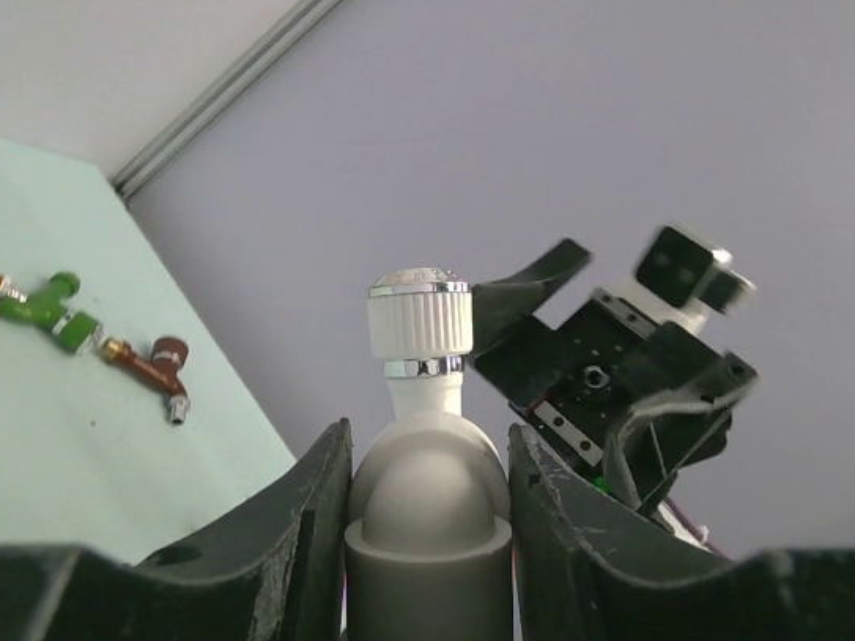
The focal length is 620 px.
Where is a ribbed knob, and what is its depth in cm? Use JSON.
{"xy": [421, 307], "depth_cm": 13.3}
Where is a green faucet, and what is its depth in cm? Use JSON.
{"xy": [77, 331], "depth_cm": 58.7}
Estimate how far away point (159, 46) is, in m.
0.739
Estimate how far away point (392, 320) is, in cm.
13.5
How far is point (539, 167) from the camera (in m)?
0.808
